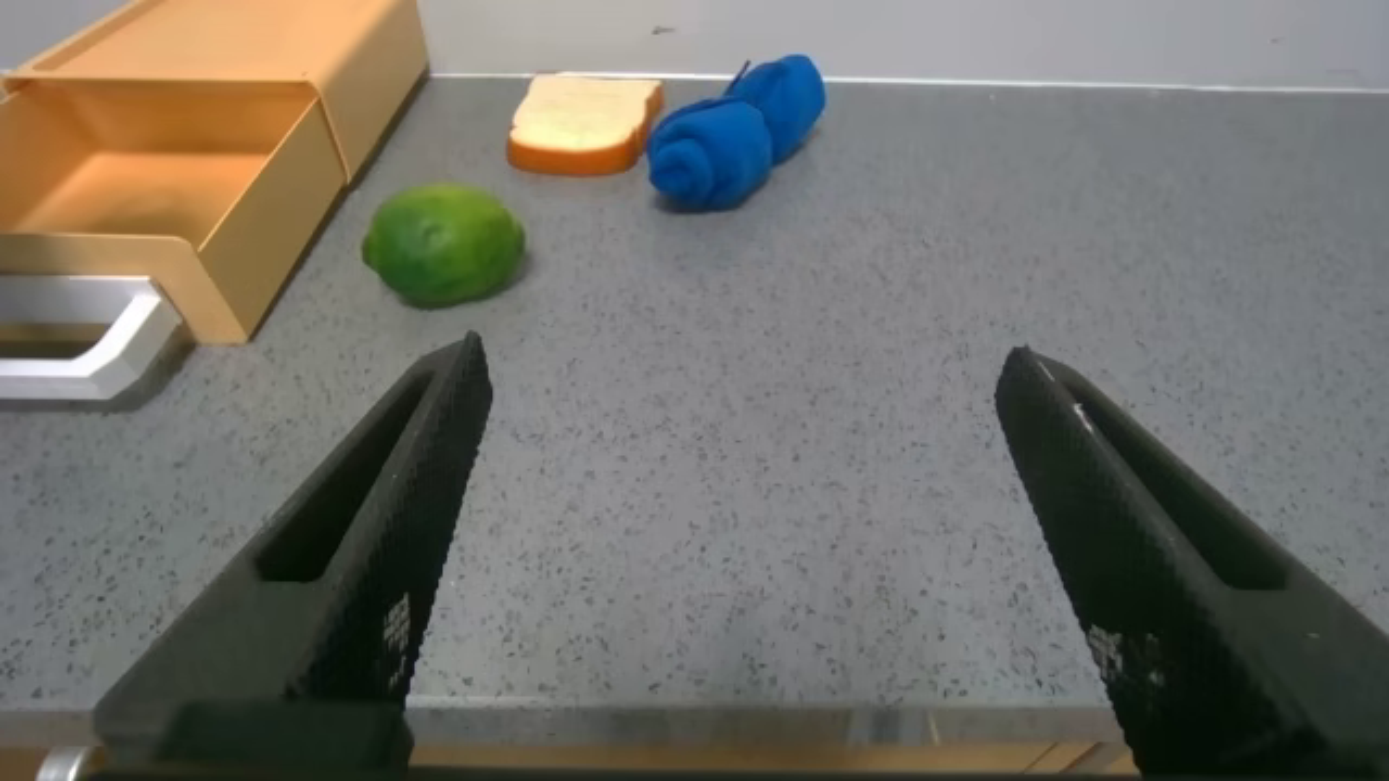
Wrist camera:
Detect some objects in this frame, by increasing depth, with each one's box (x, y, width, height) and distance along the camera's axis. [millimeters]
- green lime: [362, 184, 163, 122]; 367 mm
- blue rolled cloth: [647, 98, 126, 110]; 436 mm
- orange drawer box: [0, 0, 425, 343]; 490 mm
- blue rolled cloth: [725, 54, 100, 109]; 493 mm
- bread slice: [508, 74, 154, 102]; 517 mm

